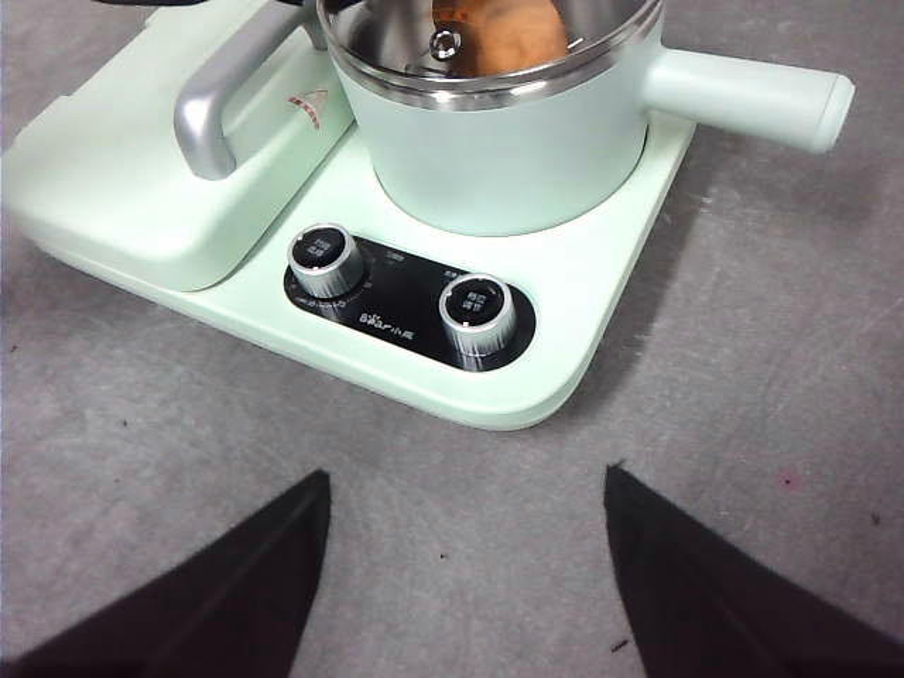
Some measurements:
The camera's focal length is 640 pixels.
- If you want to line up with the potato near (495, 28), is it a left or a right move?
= right
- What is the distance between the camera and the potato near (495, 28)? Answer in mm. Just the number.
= 284
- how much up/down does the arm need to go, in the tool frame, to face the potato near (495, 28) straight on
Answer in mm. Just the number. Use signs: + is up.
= 97
